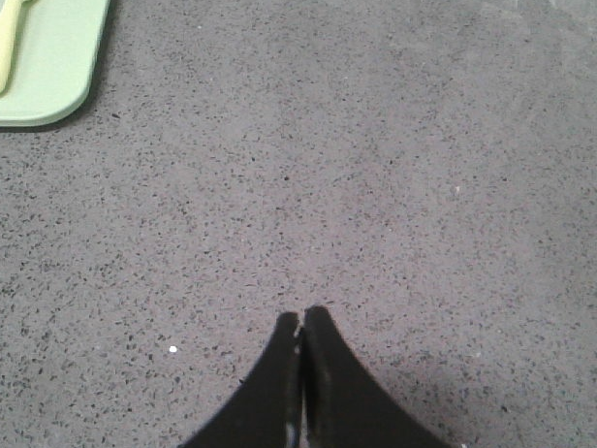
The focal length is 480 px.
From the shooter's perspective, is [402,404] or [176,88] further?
[176,88]

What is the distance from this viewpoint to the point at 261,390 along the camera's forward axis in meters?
0.080

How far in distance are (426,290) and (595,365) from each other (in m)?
0.095

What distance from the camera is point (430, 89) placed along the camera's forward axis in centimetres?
36.8

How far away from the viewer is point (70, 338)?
0.798 feet

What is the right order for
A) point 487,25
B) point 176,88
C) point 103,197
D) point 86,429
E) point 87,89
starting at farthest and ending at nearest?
point 487,25 → point 176,88 → point 87,89 → point 103,197 → point 86,429

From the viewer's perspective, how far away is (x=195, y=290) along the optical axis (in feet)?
0.861

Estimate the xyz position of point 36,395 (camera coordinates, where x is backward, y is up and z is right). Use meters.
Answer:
(-0.228, -0.080, -0.123)

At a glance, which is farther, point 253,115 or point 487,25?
point 487,25

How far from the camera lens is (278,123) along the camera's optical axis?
33.6cm

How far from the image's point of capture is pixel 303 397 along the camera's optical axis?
94 mm

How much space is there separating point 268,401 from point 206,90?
1.001 feet

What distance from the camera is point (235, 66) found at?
364 millimetres

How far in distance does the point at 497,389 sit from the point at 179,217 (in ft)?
0.650

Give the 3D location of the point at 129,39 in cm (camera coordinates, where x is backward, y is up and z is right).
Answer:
(-37.0, 14.3, -13.1)

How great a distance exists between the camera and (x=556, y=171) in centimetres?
33.3

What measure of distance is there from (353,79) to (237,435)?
1.103 feet

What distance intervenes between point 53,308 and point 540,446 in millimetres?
252

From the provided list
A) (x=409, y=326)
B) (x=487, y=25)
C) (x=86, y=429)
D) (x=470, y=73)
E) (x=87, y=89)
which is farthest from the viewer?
(x=487, y=25)

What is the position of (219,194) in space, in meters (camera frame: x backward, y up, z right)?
(-0.299, 0.019, -0.049)

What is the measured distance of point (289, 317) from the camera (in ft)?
0.358

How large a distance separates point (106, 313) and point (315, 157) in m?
0.160

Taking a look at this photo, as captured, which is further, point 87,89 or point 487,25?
point 487,25
